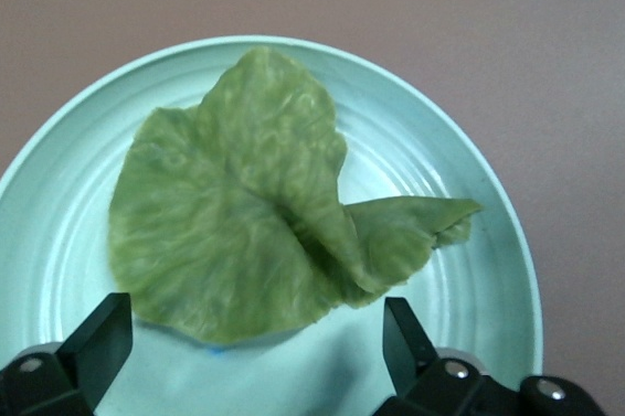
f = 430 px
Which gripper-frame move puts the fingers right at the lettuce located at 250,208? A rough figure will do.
Left by 3 mm, up by 41 mm and forward by 7 mm
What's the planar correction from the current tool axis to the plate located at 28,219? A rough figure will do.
Left by 85 mm and up by 39 mm
